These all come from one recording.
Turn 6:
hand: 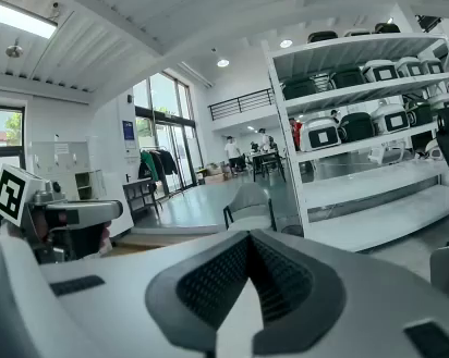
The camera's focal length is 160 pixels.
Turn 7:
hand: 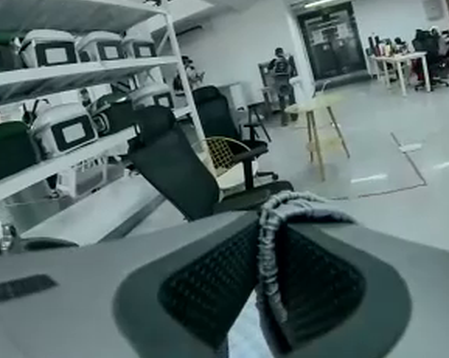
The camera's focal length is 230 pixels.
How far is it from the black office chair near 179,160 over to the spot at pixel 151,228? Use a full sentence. Going straight from the black office chair near 179,160 to the spot at pixel 151,228 covers 3.1ft.
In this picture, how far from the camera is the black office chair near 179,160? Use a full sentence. Along the camera's viewing axis, the black office chair near 179,160 is 4.3ft out.
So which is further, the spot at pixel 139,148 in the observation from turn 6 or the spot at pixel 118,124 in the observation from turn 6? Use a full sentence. For the spot at pixel 139,148 in the observation from turn 6 versus the spot at pixel 118,124 in the observation from turn 6, the deeper object is the spot at pixel 139,148 in the observation from turn 6.
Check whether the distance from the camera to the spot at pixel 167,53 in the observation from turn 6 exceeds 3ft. yes
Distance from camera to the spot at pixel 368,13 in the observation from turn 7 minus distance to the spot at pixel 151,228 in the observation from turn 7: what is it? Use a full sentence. Taking the spot at pixel 151,228 in the observation from turn 7 as the reference, the spot at pixel 368,13 in the observation from turn 7 is farther away by 5.0ft.
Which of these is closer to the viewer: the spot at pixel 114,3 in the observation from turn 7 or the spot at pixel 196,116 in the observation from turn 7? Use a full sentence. Between the spot at pixel 114,3 in the observation from turn 7 and the spot at pixel 196,116 in the observation from turn 7, the lens is nearest to the spot at pixel 114,3 in the observation from turn 7.
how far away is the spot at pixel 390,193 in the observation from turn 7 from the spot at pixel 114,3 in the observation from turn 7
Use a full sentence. The estimated distance from the spot at pixel 390,193 in the observation from turn 7 to the spot at pixel 114,3 in the observation from turn 7 is 8.2ft.
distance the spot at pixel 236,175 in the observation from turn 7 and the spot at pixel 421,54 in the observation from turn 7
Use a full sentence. The segment joining the spot at pixel 236,175 in the observation from turn 7 and the spot at pixel 421,54 in the observation from turn 7 has a length of 14.5ft.
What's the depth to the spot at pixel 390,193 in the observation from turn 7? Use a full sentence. The scene depth at the spot at pixel 390,193 in the observation from turn 7 is 5.5ft.
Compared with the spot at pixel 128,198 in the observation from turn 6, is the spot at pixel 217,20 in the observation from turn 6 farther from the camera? no
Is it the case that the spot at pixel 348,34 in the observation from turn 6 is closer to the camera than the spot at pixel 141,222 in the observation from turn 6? yes
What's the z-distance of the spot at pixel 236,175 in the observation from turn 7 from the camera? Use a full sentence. Measured from the camera, the spot at pixel 236,175 in the observation from turn 7 is 6.0ft away.
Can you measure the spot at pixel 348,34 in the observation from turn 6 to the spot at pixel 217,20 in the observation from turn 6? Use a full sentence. The spot at pixel 217,20 in the observation from turn 6 lies at a distance from the spot at pixel 348,34 in the observation from turn 6 of about 5.0ft.
